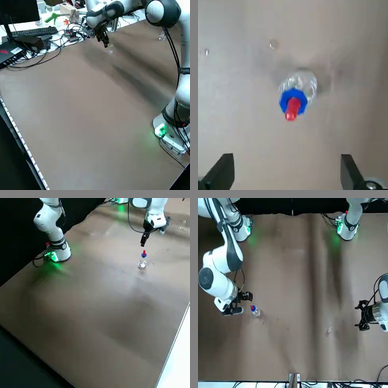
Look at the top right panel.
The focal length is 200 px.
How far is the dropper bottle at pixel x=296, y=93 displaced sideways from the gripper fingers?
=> right: 0.004 m
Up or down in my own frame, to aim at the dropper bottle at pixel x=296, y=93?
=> up
